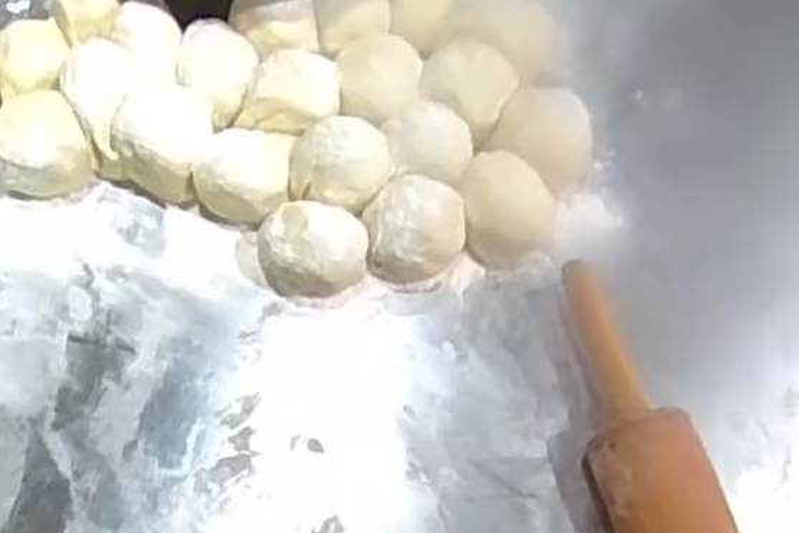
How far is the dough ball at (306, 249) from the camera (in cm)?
56.2
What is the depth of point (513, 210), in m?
0.547
